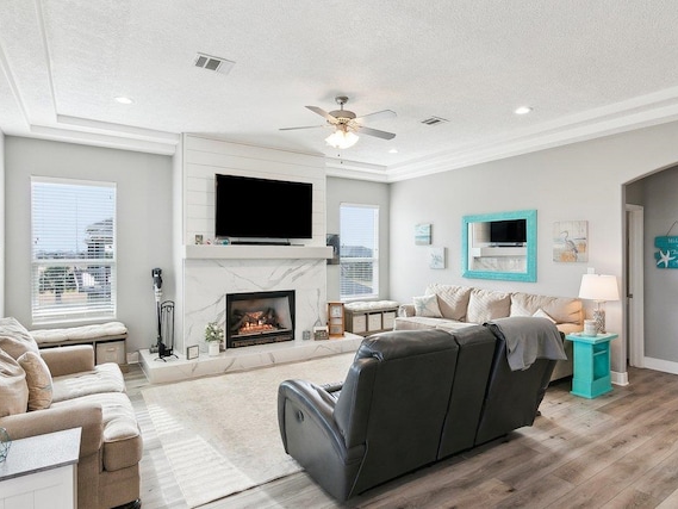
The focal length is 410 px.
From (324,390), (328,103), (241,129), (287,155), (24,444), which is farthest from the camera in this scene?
(287,155)

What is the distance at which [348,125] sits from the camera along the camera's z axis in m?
4.13

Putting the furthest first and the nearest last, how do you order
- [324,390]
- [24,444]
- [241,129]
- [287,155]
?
1. [287,155]
2. [241,129]
3. [324,390]
4. [24,444]

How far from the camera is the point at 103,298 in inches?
214

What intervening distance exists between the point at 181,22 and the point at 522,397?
3.62m

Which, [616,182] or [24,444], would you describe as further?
[616,182]

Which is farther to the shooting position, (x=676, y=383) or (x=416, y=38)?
(x=676, y=383)

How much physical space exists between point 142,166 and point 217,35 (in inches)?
129

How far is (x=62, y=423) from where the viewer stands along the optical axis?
7.02ft

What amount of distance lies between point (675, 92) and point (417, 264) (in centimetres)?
431

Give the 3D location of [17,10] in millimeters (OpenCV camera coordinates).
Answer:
(-1962, -1490, 2519)

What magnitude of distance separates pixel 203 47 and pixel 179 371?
3.62 m

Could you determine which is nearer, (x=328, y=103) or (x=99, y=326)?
(x=328, y=103)

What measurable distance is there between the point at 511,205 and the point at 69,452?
5707 millimetres

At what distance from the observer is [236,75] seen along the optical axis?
362cm

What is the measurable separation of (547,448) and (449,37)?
3160mm

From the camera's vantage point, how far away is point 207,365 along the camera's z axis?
17.0 feet

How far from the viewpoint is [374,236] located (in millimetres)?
8046

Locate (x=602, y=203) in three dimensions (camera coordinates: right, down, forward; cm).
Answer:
(312, -61, 487)

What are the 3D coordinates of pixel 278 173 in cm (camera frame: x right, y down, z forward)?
(-89, -118, 602)

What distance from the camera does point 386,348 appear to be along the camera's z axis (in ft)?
7.41

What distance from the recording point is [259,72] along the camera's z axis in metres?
3.55

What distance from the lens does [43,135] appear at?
15.9 feet
